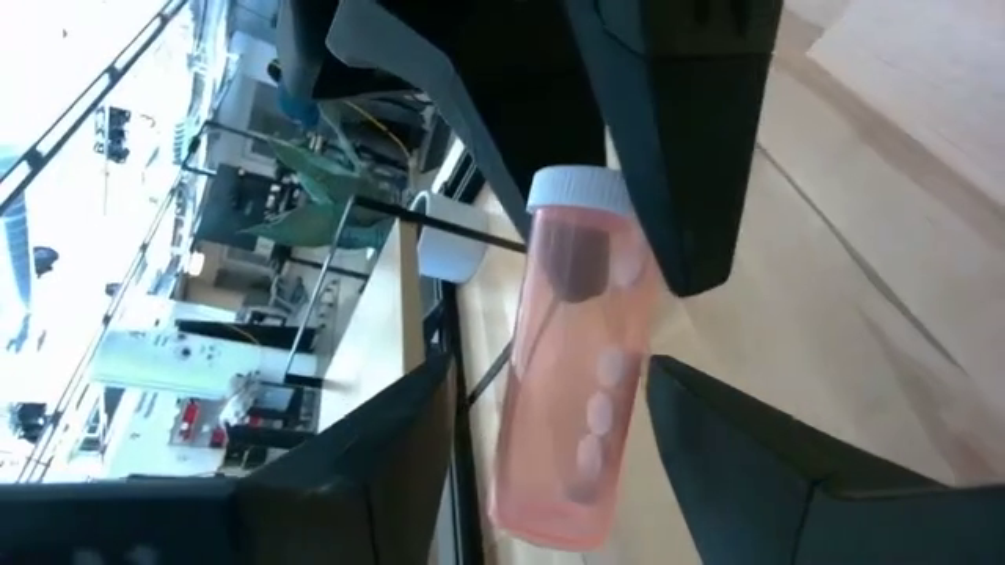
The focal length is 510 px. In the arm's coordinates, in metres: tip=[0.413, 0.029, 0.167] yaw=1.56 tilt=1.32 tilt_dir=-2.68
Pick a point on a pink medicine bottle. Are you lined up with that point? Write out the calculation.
Pink medicine bottle: at (588, 292)
Where the gripper would land if it went straight down: (949, 489)
Error right in the picture ≈ 0.029 m (measured parallel to the ground, though from here the point appears left of the landing spot)
Error up in the picture ≈ -0.003 m
Picture right, in the arm's axes = (cos(yaw), sin(yaw)) = (cos(1.56), sin(1.56)) = (0.011, 1.000)
Picture up, in the arm's axes = (-sin(yaw), cos(yaw)) = (-1.000, 0.011)
Move = error right × picture right + error up × picture up = 0.029 × (0.011, 1.000) + (-0.003) × (-1.000, 0.011) = (0.003, 0.029) m
Target = tip + move = (0.413, 0.029) + (0.003, 0.029) = (0.416, 0.058) m
Distance to move = √(0.003² + 0.029²) = 0.029 m
Lined up (within 0.02 m)? 0.029 ≥ 0.02, so no
